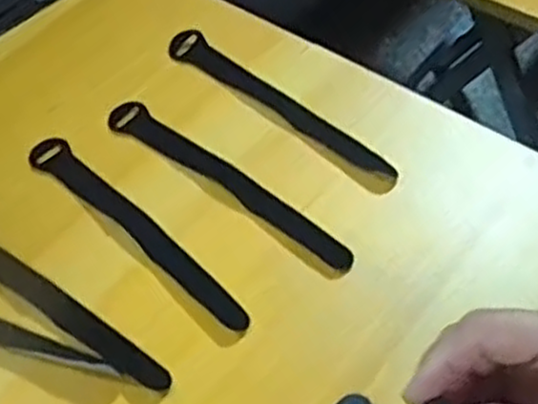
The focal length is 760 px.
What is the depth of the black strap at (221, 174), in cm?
47.0
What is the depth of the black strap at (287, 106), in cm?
50.4
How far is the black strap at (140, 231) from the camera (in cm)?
45.4
